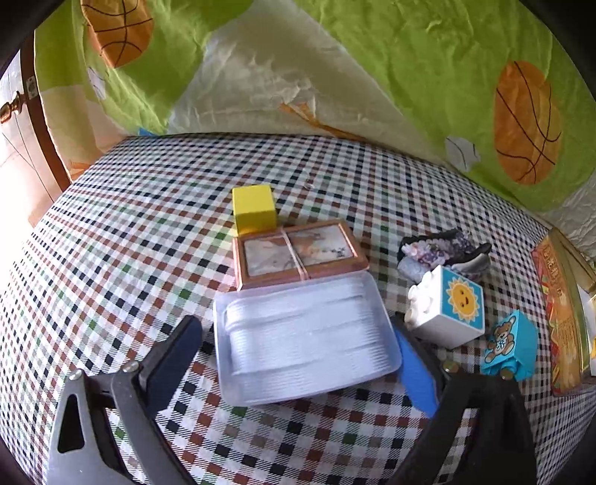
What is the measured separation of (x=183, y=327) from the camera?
0.093 metres

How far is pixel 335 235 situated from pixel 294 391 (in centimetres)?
8.9

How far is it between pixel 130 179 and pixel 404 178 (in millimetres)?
299

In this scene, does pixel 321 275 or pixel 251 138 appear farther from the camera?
pixel 251 138

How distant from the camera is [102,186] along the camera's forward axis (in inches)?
7.55

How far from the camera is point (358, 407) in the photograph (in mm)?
92

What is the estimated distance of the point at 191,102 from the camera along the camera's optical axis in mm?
203

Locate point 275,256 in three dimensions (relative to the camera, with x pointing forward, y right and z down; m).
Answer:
(0.124, -0.008, 0.001)

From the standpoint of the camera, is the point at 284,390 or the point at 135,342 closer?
the point at 284,390

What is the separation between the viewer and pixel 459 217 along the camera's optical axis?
0.187 metres

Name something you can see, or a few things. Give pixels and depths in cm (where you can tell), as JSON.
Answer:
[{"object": "clear plastic box", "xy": [304, 336]}, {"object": "blue bear block", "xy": [510, 345]}, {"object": "yellow cube", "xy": [254, 210], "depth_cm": 13.0}, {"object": "white sun block", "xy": [447, 310], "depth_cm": 9.1}]

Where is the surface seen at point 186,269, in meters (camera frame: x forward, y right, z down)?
(0.135, -0.067, 0.009)

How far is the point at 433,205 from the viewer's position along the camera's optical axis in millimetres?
193

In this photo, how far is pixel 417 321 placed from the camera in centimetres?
10.6

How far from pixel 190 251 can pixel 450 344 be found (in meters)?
0.177

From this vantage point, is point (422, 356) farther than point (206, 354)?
No

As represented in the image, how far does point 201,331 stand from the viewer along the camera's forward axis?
10.7cm

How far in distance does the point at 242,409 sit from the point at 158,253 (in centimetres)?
11.4
